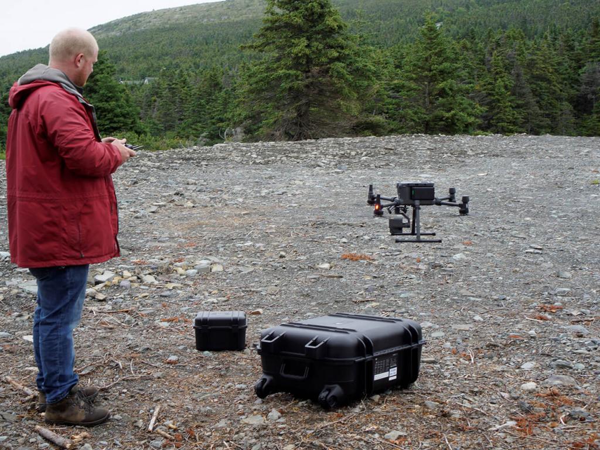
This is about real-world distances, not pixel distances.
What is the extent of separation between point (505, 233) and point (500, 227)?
16.2 inches

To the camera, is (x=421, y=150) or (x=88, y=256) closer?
(x=88, y=256)

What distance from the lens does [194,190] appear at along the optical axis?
38.1ft

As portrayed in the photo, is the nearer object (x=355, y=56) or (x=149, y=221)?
(x=149, y=221)

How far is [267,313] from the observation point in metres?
5.16

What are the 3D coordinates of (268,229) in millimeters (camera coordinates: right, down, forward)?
(-423, 59, 8359)

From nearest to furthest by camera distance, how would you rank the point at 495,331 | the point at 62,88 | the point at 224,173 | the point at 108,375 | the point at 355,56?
the point at 62,88 → the point at 108,375 → the point at 495,331 → the point at 224,173 → the point at 355,56

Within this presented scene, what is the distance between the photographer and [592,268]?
6.33 m

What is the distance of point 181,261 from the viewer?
6.78 meters

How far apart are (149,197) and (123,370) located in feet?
24.1

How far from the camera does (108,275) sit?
6.08 meters

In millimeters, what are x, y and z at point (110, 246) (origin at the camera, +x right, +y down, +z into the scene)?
(-939, 109, 3066)

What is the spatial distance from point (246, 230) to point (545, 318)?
4.47 metres

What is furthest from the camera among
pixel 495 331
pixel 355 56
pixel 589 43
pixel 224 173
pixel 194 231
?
pixel 589 43

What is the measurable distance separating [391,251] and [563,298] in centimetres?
219

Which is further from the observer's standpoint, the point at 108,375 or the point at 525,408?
the point at 108,375

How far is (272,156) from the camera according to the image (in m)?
15.0

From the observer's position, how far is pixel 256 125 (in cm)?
2678

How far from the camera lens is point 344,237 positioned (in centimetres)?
786

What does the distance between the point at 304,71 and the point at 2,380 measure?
20.8 meters

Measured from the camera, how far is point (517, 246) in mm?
7324

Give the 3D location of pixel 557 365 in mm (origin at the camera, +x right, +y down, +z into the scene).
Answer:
(1575, 858, 3785)

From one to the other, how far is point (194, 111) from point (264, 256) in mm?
69967
